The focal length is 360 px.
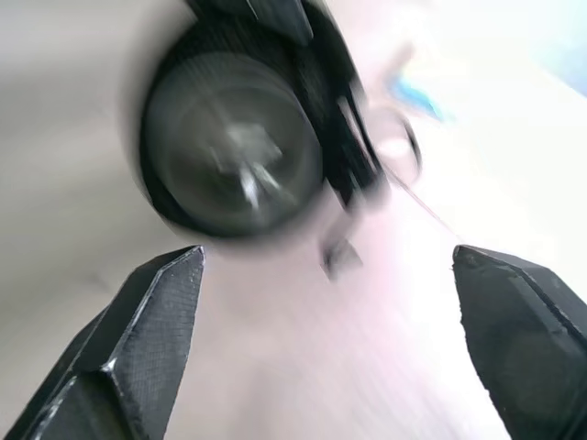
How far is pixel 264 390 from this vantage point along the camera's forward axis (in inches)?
6.19

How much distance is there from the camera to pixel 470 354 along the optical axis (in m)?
0.088

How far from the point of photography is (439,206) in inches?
10.69

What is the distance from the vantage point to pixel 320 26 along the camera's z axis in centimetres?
10.0

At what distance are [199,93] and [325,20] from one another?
0.135 feet

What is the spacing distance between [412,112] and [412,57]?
3.50 inches

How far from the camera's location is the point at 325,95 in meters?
0.108

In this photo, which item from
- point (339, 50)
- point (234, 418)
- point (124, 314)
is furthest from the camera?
point (234, 418)

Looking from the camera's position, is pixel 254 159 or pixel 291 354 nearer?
pixel 254 159

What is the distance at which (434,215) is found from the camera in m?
0.263

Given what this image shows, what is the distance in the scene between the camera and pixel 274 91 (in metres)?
0.108

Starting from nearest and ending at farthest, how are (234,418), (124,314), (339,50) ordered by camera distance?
(124,314) → (339,50) → (234,418)

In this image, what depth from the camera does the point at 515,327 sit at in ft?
0.233

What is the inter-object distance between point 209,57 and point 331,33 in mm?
36

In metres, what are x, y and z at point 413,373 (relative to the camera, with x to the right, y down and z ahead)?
(0.062, 0.076, 0.182)

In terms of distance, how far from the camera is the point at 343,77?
107 mm

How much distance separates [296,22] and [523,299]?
0.087 meters

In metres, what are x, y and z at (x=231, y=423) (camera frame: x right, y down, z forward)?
(-0.023, 0.080, 0.142)

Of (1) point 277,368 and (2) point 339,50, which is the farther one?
(1) point 277,368

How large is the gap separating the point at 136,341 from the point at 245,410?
0.103m

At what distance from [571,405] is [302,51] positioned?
10.0 cm

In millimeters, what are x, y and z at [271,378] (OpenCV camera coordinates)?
(-8, 70, 161)

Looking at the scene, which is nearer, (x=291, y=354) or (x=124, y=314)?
(x=124, y=314)
